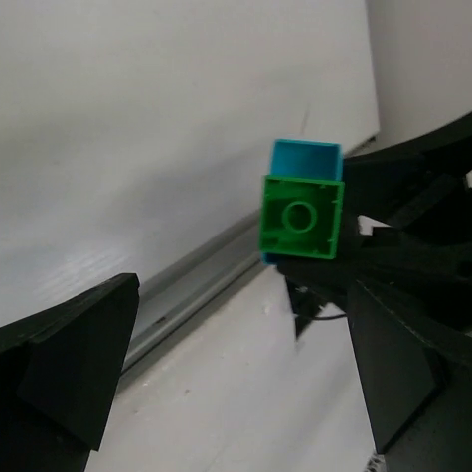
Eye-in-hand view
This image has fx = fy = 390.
What's the actual width across the green brick at (x=302, y=218)? Answer: 3.1 cm
Can you see whether the white table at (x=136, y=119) or the cyan brick at (x=305, y=158) is farther from the camera? Answer: the white table
